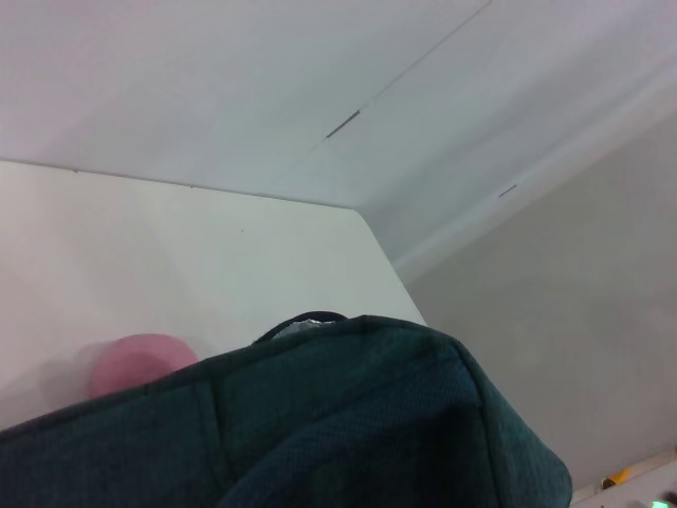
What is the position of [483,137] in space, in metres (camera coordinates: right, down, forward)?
(0.203, -0.160, 0.864)

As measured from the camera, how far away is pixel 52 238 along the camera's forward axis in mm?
433

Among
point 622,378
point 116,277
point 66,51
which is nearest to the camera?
point 66,51

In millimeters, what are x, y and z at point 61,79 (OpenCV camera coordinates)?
(-160, -105, 386)

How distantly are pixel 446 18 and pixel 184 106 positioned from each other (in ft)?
0.740

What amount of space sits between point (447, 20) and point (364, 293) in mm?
365

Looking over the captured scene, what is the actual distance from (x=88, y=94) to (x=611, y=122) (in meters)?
0.956

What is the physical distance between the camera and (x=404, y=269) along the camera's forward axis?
1389 millimetres

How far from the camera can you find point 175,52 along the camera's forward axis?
0.410 metres

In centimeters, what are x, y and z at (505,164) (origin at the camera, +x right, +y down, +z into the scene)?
(27.7, -14.8, 103.6)

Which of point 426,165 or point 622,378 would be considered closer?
point 426,165

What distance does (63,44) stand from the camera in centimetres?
36.0

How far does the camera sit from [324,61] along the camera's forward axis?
1.646ft

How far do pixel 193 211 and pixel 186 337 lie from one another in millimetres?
141

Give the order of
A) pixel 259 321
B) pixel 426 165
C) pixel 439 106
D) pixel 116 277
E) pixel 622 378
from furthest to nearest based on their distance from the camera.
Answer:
1. pixel 622 378
2. pixel 426 165
3. pixel 439 106
4. pixel 259 321
5. pixel 116 277

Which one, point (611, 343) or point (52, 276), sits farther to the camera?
point (611, 343)

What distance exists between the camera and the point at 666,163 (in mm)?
1298

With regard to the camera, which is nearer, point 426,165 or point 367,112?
point 367,112

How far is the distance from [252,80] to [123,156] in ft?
0.377

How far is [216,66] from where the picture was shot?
443 millimetres

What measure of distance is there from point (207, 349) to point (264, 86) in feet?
0.684

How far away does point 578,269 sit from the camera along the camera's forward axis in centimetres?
137.0

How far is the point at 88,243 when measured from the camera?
45.7 centimetres
